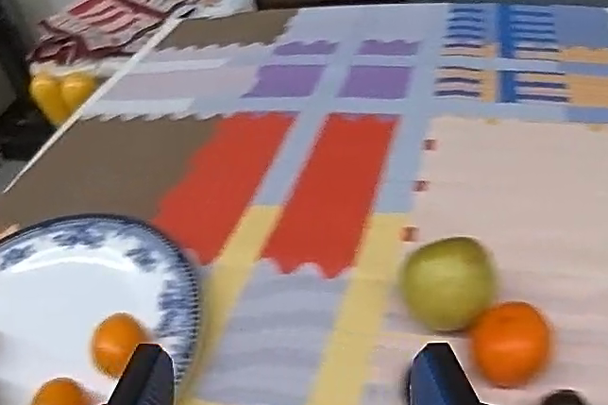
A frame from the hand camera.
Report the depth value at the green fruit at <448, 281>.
0.275 m
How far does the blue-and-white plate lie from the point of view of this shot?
0.372 m
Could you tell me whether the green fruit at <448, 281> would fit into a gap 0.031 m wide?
no
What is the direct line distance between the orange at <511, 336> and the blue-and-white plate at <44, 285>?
0.297 m
